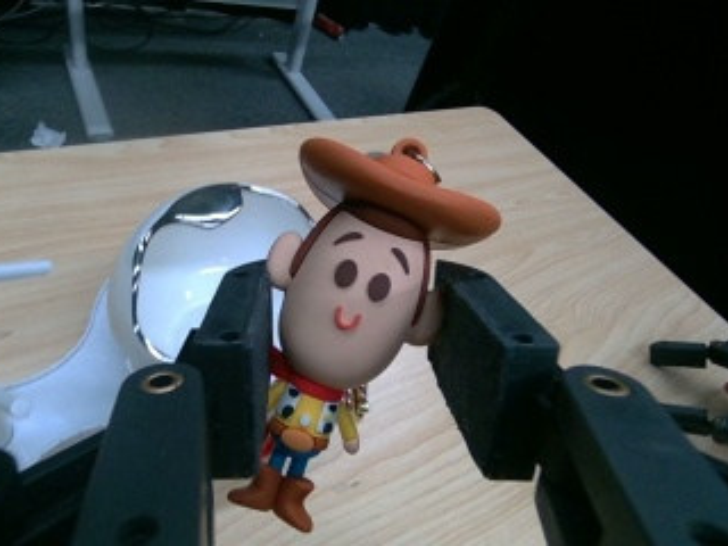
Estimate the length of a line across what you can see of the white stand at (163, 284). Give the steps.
True span ≈ 19.3 cm
Endpoints: (14, 427), (265, 189)
Apparent span = √((265 - 14)² + (427 - 189)²) = 346 px
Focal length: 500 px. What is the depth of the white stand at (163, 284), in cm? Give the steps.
Depth = focal length · true span / apparent span = 500 · 19.3 / 346 = 27.9 cm
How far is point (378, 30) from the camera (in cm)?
241.1
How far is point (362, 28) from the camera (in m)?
2.321
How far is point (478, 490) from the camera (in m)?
0.325
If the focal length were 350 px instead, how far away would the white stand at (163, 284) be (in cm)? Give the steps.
Depth = focal length · true span / apparent span = 350 · 19.3 / 346 = 19.5 cm
